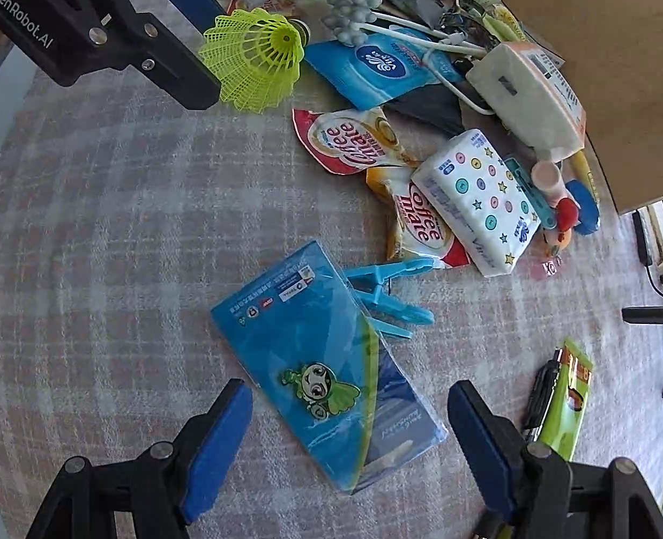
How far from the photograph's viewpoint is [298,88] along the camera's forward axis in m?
0.186

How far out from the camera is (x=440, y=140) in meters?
0.201

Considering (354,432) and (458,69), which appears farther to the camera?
(458,69)

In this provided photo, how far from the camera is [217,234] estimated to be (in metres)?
0.151

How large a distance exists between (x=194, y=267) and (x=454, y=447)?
162 millimetres

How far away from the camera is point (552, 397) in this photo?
16.7cm

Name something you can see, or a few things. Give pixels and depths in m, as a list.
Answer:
- blue packet [315,368]: 0.132 m

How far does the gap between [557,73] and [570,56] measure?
185mm

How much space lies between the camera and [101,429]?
11.2cm

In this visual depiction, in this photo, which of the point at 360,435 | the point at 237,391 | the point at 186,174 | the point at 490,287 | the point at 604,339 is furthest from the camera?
the point at 604,339

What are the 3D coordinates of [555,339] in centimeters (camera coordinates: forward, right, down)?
(18.7, 15.5, 4.6)

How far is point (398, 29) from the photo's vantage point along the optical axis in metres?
0.208

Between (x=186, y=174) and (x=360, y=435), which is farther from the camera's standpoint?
(x=186, y=174)

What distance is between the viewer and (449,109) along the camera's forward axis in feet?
0.665

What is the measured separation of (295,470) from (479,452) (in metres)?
0.090

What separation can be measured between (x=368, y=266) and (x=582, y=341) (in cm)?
18.8

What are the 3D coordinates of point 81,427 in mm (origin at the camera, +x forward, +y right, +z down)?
(110, -121, 71)

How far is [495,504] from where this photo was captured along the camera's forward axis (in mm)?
59
